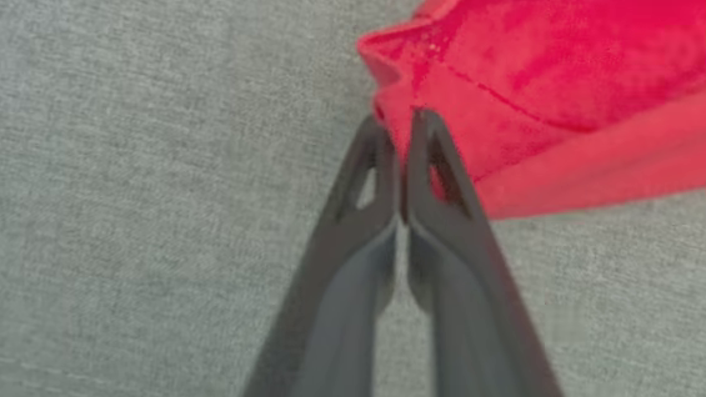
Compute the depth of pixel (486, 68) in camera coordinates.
16.8 cm.
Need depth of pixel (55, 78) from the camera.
16.0 cm.
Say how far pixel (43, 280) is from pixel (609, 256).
15.2 cm.
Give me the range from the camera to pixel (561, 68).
16.9 cm.
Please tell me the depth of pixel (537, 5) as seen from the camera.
16.6 cm.
